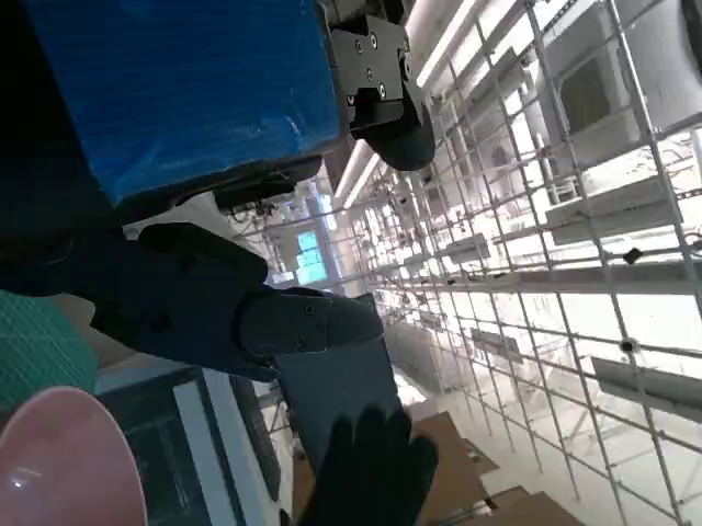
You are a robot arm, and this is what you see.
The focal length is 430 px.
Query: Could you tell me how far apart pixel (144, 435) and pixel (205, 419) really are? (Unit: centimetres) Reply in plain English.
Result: Best guess: 44.9 cm.
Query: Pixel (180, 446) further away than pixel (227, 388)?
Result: yes
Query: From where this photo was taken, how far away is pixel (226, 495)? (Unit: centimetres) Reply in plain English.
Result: Maybe 108.5 cm.
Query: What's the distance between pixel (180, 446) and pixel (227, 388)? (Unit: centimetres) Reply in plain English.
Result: Roughly 45.0 cm.
